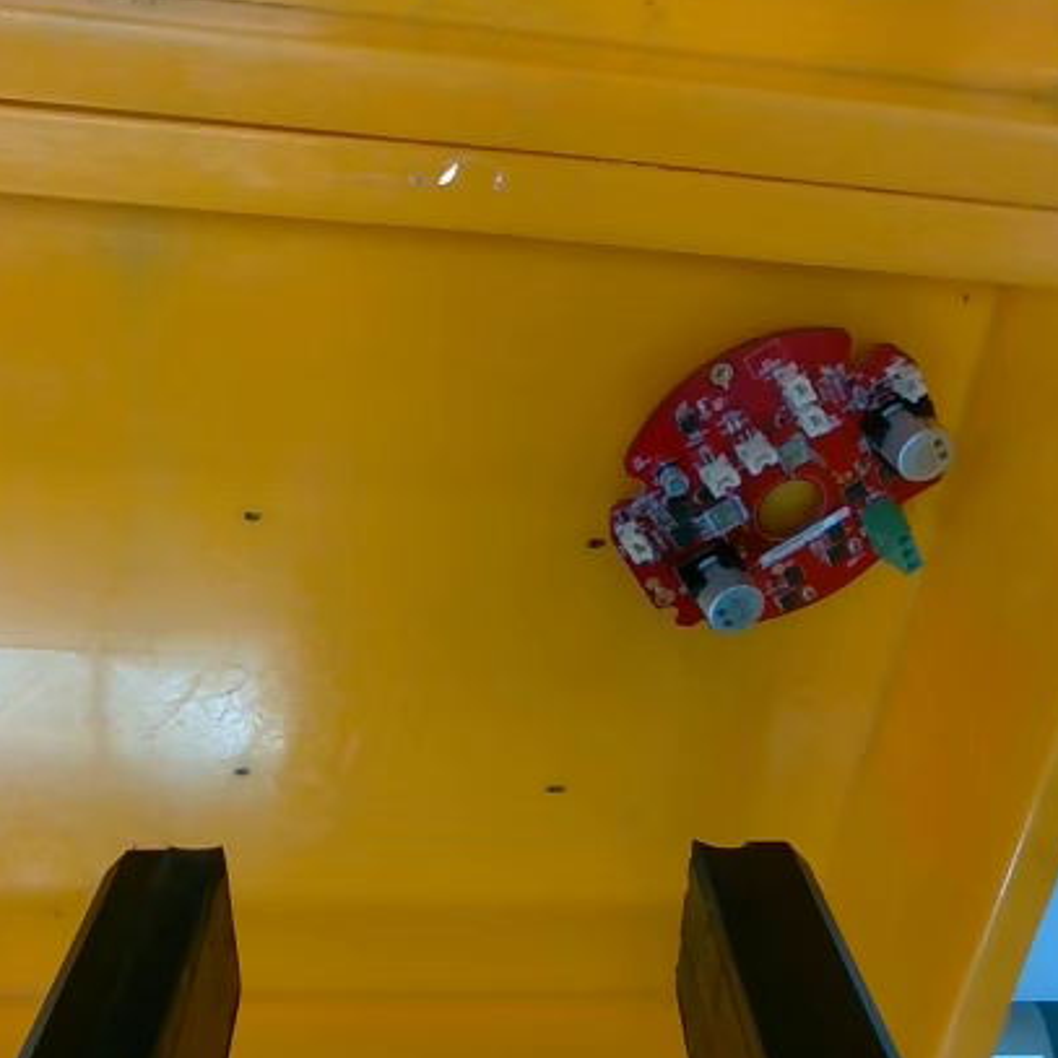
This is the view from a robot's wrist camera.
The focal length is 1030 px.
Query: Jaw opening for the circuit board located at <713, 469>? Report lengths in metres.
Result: Around 0.087 metres, I'd say.
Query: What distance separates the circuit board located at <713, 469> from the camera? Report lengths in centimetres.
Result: Close to 26.4 centimetres.
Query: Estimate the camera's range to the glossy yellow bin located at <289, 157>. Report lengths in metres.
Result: 0.180 metres or so.
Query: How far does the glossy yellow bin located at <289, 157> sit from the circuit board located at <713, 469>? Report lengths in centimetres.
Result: I'd say 14.1 centimetres.
